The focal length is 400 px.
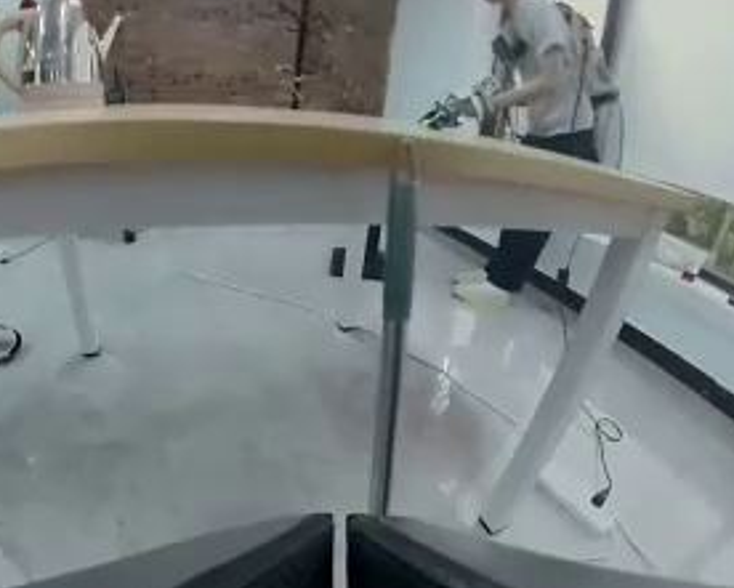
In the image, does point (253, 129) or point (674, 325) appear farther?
point (674, 325)

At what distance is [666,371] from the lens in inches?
61.70

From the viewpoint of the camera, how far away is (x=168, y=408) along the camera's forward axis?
36.87 inches

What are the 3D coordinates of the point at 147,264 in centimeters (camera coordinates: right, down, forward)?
(-103.1, -15.2, 172.9)

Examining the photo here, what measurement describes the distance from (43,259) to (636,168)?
10.120 feet

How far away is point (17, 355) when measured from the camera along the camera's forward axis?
976mm

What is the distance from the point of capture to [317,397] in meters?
1.089

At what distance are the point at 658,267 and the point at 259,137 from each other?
6.540ft

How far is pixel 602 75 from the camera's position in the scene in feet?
4.766

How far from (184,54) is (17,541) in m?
3.217

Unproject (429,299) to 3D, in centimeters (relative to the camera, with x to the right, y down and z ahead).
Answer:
(29.0, 2.3, 185.4)

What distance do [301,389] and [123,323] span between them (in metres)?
0.702

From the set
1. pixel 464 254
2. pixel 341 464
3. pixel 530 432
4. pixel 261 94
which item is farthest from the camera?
pixel 261 94

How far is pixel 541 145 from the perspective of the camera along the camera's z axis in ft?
5.370

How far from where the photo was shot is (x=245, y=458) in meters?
0.841

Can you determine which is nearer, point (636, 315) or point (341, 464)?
point (341, 464)

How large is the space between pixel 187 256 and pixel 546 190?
6.105ft

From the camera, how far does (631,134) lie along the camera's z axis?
6.359ft

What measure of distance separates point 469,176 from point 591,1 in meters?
2.700

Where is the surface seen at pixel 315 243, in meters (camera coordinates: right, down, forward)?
(-0.301, -0.300, 2.332)

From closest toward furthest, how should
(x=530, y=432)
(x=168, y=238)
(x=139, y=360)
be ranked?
(x=530, y=432), (x=139, y=360), (x=168, y=238)

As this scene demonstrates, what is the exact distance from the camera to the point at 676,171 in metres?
1.742

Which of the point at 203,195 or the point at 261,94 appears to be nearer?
the point at 203,195
